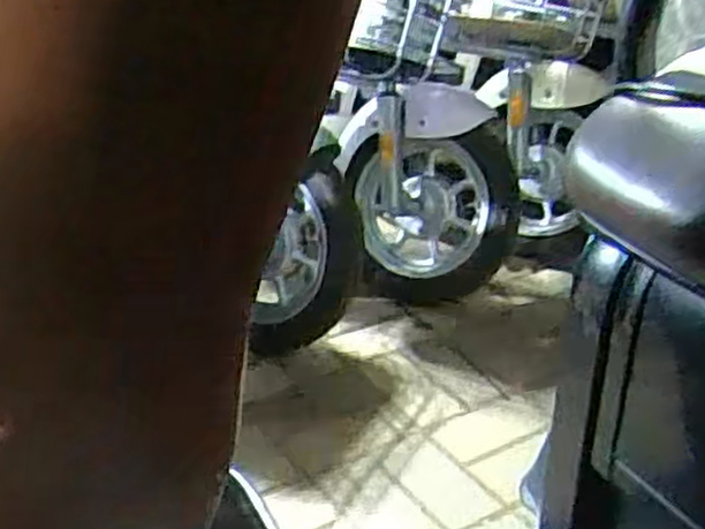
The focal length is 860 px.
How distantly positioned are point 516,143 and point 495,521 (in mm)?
800

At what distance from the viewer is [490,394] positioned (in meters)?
1.334

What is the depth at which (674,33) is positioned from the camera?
2.568 feet

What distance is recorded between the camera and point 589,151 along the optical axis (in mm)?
576

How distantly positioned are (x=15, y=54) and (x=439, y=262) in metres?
1.387

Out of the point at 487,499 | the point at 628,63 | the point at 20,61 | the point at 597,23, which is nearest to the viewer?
the point at 20,61

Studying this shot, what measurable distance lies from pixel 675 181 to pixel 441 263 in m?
1.032

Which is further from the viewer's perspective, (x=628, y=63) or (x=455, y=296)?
(x=455, y=296)

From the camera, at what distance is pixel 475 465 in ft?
3.985

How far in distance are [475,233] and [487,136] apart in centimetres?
23.2

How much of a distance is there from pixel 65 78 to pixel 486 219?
139.2 cm

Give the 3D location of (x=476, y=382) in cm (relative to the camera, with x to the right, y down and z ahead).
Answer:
(19.8, 18.8, 137.6)

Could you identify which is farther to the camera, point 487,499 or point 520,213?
point 520,213

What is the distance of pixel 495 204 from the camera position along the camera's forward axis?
1580 millimetres

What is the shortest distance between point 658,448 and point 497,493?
57.6 cm

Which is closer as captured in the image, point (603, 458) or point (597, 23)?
point (603, 458)

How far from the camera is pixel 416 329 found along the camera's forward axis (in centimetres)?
148.0

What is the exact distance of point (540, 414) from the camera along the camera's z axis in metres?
1.301

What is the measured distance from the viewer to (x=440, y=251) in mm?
1568

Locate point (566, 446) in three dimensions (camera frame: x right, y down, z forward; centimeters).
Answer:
(16.8, 14.3, 67.8)

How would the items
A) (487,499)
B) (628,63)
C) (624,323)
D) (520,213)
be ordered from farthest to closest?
(520,213), (487,499), (628,63), (624,323)

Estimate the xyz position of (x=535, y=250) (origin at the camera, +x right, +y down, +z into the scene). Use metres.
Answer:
(0.362, -0.027, 1.717)

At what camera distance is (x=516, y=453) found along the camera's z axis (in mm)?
1240
